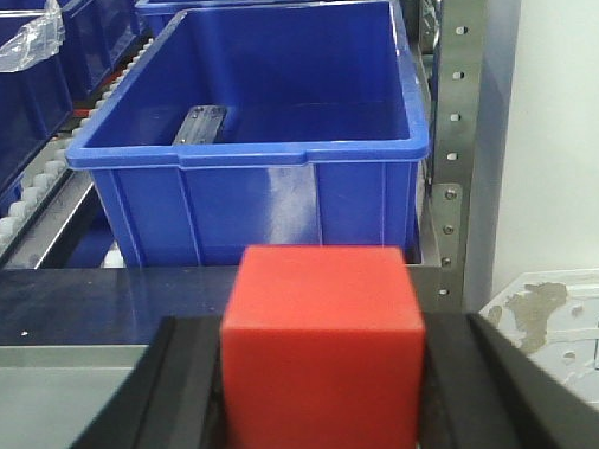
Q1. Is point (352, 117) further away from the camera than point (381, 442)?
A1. Yes

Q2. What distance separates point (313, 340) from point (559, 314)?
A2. Roughly 837 mm in a straight line.

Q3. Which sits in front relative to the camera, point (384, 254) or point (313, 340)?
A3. Looks like point (313, 340).

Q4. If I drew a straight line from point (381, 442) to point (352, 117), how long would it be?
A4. About 826 mm, straight-line.

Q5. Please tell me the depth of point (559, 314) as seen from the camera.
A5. Its depth is about 835 mm.

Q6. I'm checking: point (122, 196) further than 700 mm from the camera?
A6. No

